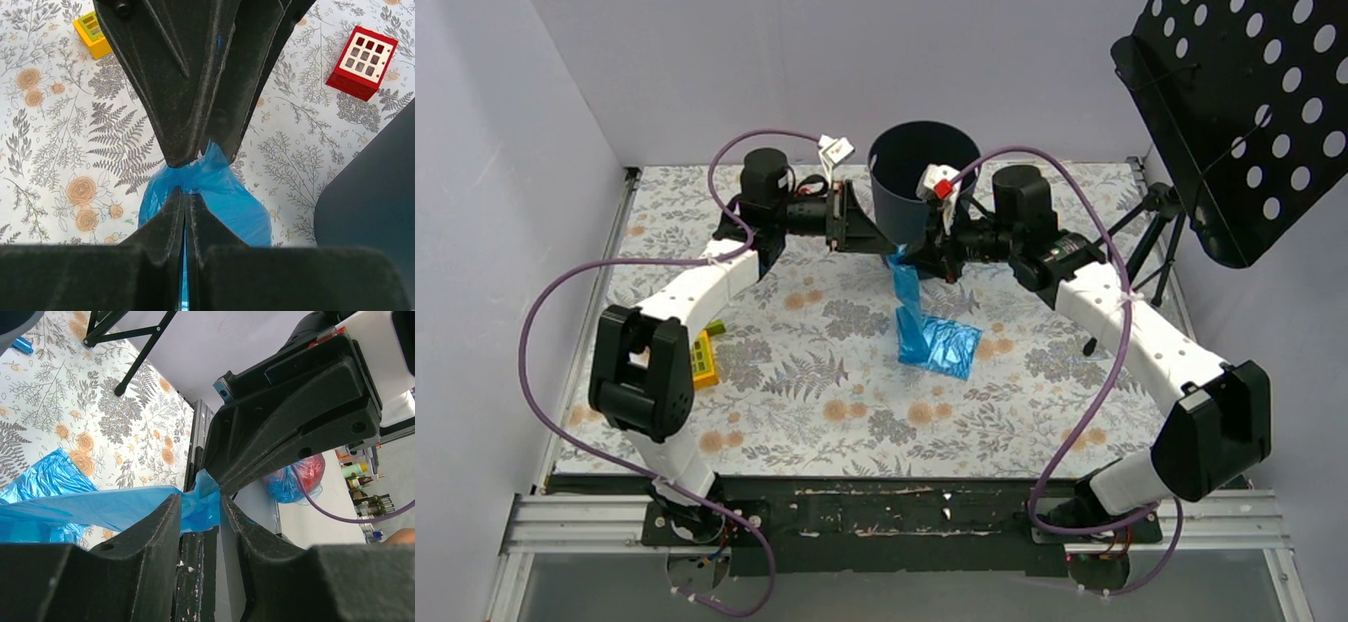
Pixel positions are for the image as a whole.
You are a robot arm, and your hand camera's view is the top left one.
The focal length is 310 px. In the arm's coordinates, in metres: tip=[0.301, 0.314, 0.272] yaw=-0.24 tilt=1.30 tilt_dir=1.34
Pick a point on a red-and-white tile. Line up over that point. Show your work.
Red-and-white tile: pixel (362, 61)
Where the gripper would land: (185, 192)
Error right in the picture ≈ 0.237 m
Error up in the picture ≈ 0.254 m
Picture right, in the arm's axes = (cos(yaw), sin(yaw)) = (cos(-0.24), sin(-0.24)) = (0.971, -0.238)
Picture up, in the arm's axes = (-sin(yaw), cos(yaw)) = (0.238, 0.971)
Move = error right × picture right + error up × picture up = 0.237 × (0.971, -0.238) + 0.254 × (0.238, 0.971) = (0.291, 0.190) m
Goal = tip + move = (0.301, 0.314) + (0.291, 0.190) = (0.592, 0.504) m
Distance to move = √(0.291² + 0.190²) = 0.348 m
Lined up before moving (within 0.02 m)? 0.348 ≥ 0.02, so no
